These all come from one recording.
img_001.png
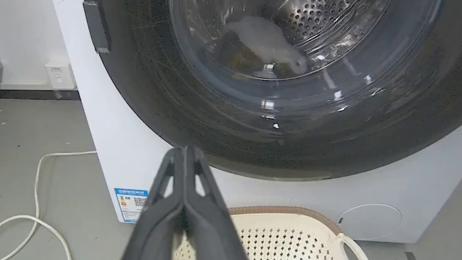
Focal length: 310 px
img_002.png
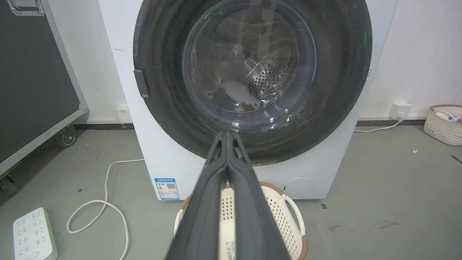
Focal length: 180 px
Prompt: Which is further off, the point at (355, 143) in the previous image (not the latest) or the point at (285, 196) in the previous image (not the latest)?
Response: The point at (285, 196) in the previous image (not the latest).

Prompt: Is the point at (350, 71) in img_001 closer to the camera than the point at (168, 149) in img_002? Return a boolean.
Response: True

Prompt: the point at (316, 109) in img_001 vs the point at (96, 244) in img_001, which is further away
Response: The point at (96, 244) in img_001.

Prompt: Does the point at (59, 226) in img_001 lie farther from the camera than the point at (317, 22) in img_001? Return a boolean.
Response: True

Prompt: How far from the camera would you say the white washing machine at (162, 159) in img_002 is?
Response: Roughly 53.4 cm.

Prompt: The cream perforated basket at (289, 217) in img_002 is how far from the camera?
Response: Roughly 47.1 cm.

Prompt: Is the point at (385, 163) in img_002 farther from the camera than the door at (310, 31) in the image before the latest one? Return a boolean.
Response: True

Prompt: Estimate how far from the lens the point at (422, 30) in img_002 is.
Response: Roughly 80.4 cm.

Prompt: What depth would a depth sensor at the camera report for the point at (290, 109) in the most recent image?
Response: Roughly 44.3 cm.

